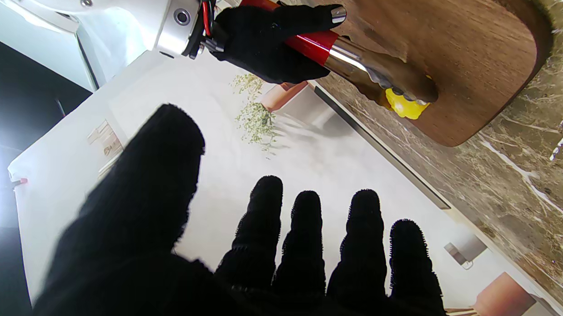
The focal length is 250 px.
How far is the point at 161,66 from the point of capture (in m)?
1.066

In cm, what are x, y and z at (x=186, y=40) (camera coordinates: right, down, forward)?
(-9.1, -11.3, 24.0)

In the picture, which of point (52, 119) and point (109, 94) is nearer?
point (109, 94)

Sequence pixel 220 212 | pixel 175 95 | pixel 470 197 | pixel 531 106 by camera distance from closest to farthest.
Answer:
1. pixel 531 106
2. pixel 470 197
3. pixel 220 212
4. pixel 175 95

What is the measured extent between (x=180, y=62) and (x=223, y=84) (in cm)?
26.7

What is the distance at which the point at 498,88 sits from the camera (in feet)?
0.684

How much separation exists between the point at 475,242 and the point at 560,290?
0.163 m

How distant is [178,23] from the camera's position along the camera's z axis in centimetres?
23.2

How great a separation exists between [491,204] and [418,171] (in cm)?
15.5

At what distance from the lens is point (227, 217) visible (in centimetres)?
74.8

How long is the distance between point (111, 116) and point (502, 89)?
1.244m

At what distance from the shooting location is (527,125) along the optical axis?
220 millimetres

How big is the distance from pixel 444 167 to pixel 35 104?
3707 mm

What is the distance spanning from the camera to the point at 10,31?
7.839ft

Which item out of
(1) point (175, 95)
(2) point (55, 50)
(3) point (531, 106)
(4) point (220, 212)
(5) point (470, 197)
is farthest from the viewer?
(2) point (55, 50)

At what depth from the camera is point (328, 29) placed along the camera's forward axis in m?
0.254

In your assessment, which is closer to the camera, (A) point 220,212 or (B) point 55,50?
(A) point 220,212

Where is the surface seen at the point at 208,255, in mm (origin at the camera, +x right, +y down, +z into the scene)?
(-216, 288, 726)

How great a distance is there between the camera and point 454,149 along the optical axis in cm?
34.4

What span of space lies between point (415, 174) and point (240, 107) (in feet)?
1.917

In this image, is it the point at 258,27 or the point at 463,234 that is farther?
the point at 463,234

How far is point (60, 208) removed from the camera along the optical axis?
0.963 meters

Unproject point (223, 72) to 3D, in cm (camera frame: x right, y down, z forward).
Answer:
(-22.0, -32.4, 94.6)
